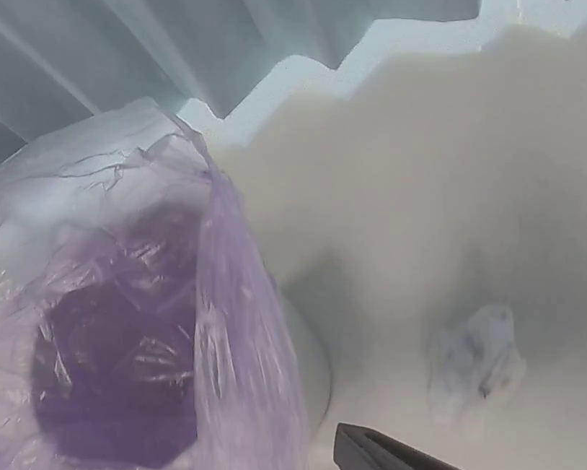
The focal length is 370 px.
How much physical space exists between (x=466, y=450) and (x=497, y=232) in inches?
9.02

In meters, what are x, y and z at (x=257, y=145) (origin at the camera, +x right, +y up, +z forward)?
(-0.055, 0.148, 0.617)

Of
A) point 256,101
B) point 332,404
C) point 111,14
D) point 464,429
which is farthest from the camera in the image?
point 256,101

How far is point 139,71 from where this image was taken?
61.4 cm

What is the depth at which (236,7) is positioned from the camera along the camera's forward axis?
57.2 cm

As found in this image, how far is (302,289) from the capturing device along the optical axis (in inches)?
18.62

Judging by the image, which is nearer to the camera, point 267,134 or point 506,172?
point 506,172

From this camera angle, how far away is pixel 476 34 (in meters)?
0.549

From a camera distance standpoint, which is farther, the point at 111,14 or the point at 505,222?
the point at 111,14

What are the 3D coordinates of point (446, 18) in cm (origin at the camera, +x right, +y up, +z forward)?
(26.7, 34.6, 58.0)

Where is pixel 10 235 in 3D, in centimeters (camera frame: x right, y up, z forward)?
(-22.1, 0.3, 23.9)

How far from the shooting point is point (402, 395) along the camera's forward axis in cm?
37.9

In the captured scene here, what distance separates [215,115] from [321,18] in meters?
0.255

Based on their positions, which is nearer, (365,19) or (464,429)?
(464,429)

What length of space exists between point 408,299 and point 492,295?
0.091 meters

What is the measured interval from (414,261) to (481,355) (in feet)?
0.492

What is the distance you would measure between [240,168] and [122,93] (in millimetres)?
272

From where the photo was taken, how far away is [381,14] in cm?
62.0

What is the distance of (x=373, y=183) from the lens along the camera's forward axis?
0.507 metres

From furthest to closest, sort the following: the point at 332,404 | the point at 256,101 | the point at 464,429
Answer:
the point at 256,101 → the point at 332,404 → the point at 464,429

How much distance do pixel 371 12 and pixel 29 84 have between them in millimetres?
646

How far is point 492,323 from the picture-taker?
1.030 ft

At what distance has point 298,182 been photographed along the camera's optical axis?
1.806 ft
